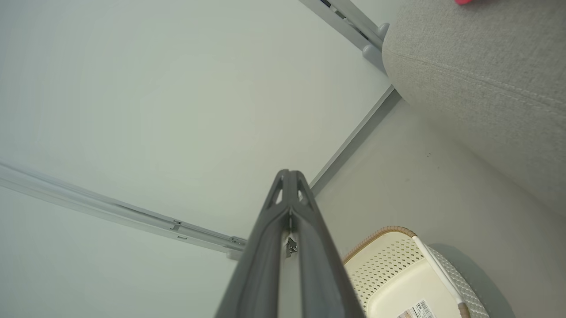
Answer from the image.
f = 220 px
Input: What's the straight distance from the basket at x=406, y=273 over to the spot at x=338, y=145 (m)?
Output: 0.457 meters
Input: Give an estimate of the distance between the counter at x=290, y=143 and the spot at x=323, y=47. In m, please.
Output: Counter not found
